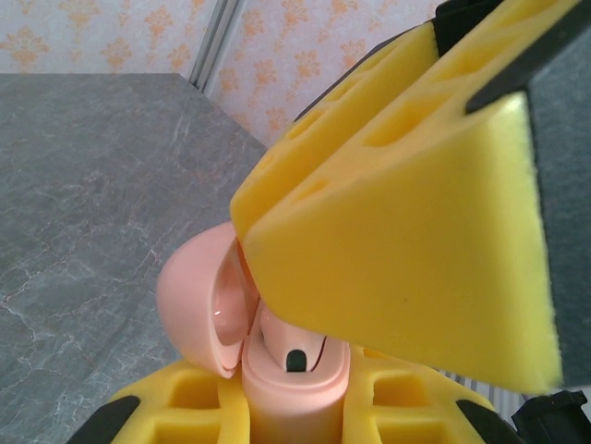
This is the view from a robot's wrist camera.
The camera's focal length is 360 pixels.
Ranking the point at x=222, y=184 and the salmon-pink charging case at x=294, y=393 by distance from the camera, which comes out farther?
the point at x=222, y=184
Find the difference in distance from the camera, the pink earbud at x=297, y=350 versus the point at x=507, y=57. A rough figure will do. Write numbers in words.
one inch
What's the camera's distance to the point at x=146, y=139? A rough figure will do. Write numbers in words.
twenty-one inches
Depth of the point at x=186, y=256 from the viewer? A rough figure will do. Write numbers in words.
three inches
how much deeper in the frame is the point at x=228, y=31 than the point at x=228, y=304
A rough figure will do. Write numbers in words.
twenty-six inches
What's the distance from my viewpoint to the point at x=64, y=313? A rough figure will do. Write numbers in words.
twelve inches
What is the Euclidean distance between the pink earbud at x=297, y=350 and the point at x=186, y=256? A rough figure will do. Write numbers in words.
one inch
